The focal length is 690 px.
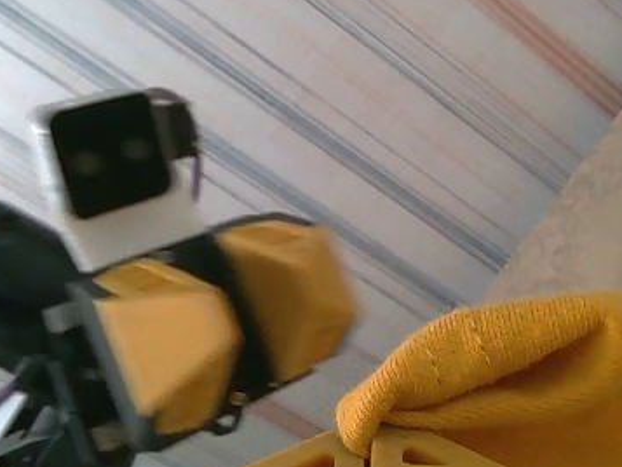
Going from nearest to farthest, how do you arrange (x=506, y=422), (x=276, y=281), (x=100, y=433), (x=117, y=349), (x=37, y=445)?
(x=506, y=422) < (x=117, y=349) < (x=276, y=281) < (x=100, y=433) < (x=37, y=445)

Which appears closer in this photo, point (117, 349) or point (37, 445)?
point (117, 349)

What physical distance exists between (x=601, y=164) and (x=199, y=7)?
0.43 metres

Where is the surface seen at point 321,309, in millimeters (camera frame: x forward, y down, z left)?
(204, 22, -3)

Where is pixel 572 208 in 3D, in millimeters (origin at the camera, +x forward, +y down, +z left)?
(664, -25, -261)

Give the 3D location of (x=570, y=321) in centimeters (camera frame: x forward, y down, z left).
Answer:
(9.2, 1.2, -3.6)

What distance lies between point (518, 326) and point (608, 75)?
73.8 cm

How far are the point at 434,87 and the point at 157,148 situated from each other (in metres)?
0.52

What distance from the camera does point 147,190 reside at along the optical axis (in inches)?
10.40

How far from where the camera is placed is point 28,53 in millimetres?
688

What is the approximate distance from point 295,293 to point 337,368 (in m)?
0.62

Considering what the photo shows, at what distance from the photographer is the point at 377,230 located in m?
0.77

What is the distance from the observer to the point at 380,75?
0.72 m

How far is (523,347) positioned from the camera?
0.296 ft

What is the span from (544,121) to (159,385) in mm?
653

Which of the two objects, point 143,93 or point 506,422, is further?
point 143,93

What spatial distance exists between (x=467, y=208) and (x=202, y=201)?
0.29 meters

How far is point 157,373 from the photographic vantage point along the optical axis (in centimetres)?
19.1

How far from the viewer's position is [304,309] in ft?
0.68

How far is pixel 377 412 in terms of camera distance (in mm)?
87

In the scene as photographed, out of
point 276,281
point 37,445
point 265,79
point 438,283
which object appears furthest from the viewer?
point 438,283

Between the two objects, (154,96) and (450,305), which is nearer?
(154,96)

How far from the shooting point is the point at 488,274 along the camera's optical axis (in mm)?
792
